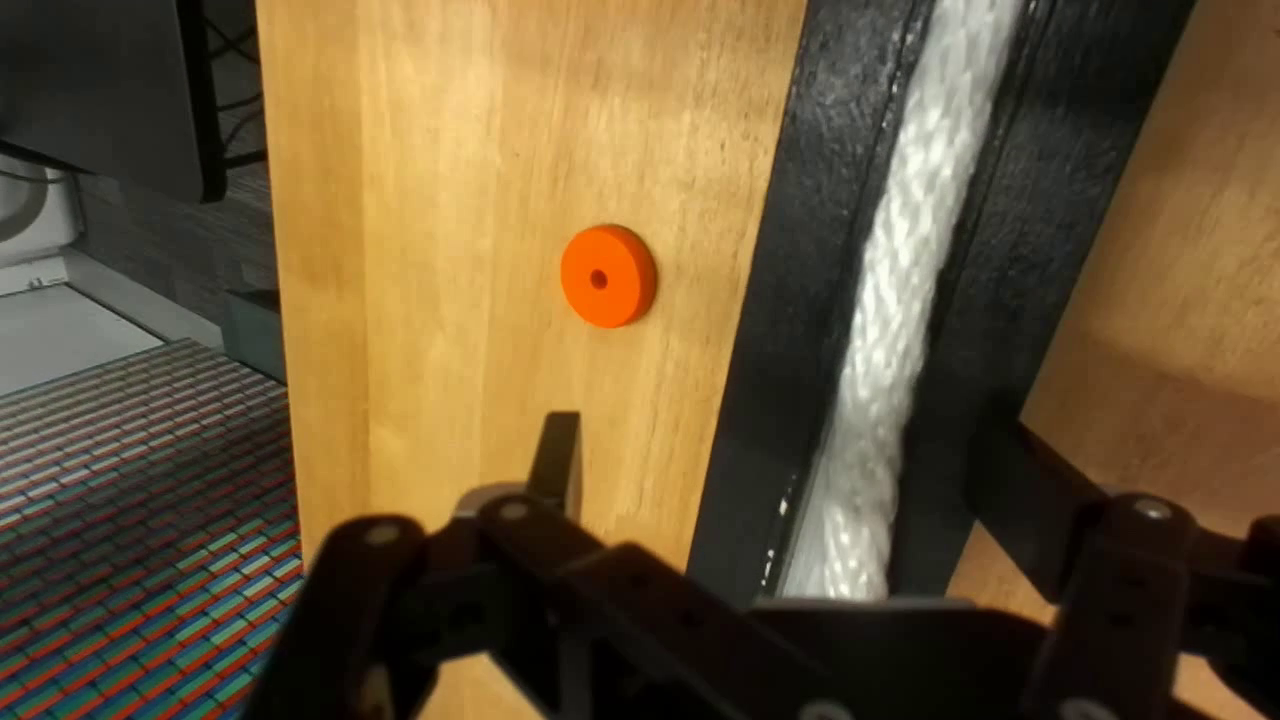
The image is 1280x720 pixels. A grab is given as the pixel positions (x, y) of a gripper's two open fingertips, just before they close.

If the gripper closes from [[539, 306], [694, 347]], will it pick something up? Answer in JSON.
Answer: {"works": false, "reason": "slips"}

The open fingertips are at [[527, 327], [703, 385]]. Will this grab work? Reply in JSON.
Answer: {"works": false, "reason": "misses"}

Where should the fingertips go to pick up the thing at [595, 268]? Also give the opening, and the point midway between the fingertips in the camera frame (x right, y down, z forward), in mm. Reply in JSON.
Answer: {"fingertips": [[582, 200], [643, 347]], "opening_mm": 59, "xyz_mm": [-11, -34, 275]}

